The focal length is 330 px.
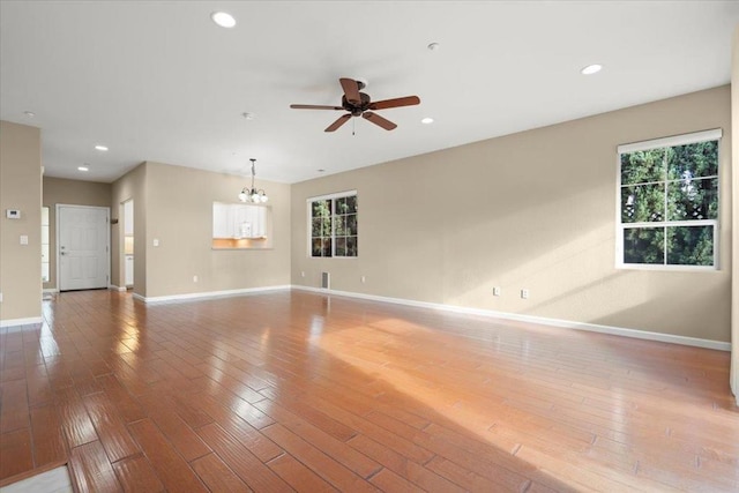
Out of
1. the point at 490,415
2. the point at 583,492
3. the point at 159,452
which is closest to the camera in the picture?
the point at 583,492

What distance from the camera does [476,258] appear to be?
5.26m

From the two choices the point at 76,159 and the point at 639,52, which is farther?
the point at 76,159

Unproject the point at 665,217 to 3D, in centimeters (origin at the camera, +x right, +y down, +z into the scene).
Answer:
(342, -33, 384)

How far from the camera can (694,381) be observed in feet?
8.81

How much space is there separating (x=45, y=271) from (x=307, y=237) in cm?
609

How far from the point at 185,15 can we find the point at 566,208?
15.0 feet

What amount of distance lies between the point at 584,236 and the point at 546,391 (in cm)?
257

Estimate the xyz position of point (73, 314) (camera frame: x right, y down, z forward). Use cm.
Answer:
(-472, 108, 529)

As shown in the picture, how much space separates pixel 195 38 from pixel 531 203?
435 centimetres

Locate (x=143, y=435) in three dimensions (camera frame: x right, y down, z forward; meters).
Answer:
(-1.28, 1.07, 1.88)

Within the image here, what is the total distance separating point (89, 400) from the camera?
2.33 metres

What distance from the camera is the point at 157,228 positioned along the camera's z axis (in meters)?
6.56

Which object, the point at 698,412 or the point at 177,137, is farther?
the point at 177,137

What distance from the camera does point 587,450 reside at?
5.79 feet

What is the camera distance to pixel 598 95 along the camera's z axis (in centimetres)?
368

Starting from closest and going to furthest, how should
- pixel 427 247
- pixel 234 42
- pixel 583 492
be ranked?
pixel 583 492 < pixel 234 42 < pixel 427 247

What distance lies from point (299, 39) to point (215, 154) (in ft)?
13.1

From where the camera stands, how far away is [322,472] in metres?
1.58

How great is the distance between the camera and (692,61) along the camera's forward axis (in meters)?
3.03

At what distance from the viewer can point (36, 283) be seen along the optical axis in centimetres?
463

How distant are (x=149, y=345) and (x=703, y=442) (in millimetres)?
4605

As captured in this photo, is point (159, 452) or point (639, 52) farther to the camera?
point (639, 52)
